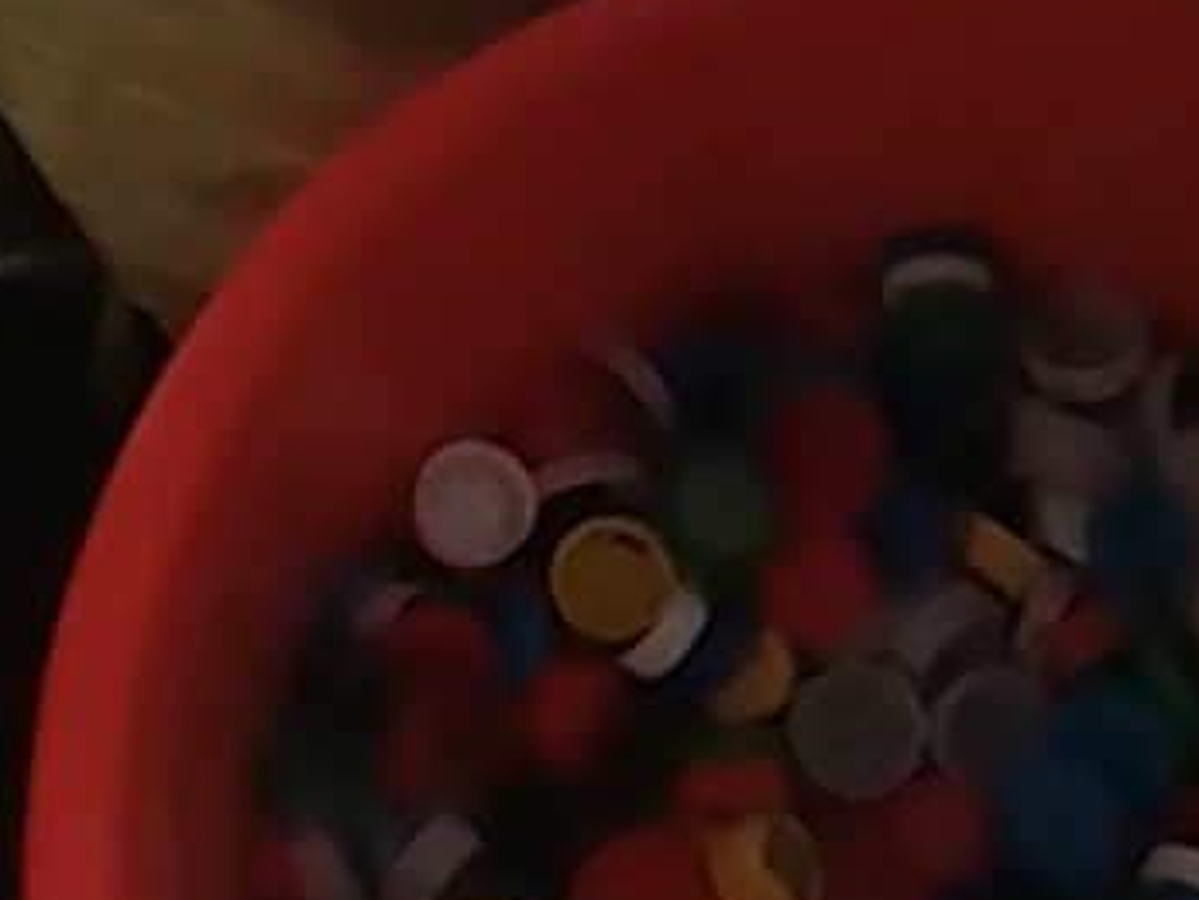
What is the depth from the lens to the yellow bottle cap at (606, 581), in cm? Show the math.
Opposite edges: (546, 583), (682, 583)
True size across the line of sight ≈ 3.4 cm
Size in pixels = 682 − 546 = 136 px
Focal length ≈ 2400 px
Depth = focal length × true size / size in pixels = 2400 × 3.4 / 136 = 60.0 cm
